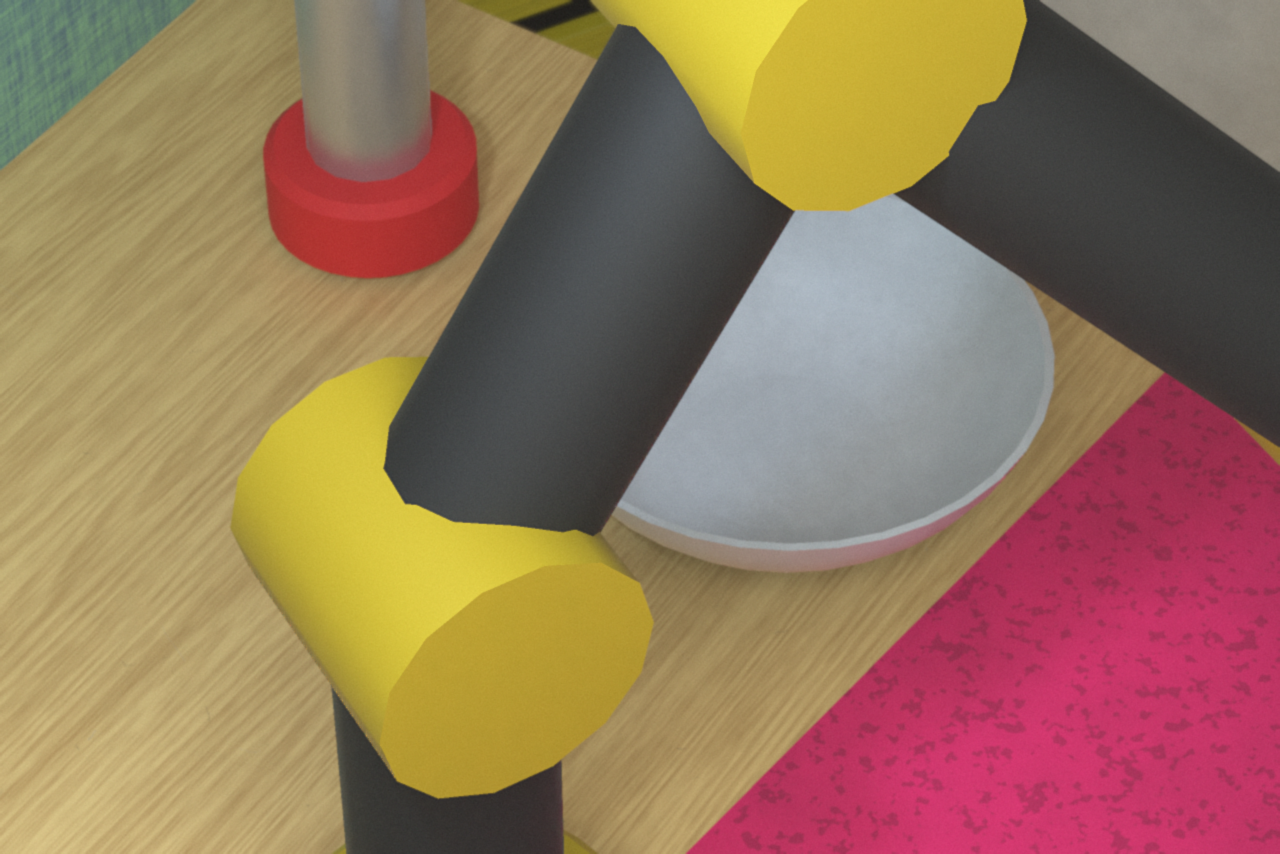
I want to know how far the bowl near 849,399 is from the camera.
134 cm
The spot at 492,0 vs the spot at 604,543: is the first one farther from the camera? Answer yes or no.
yes
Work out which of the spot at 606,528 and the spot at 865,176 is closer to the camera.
the spot at 865,176
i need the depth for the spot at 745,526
130 cm
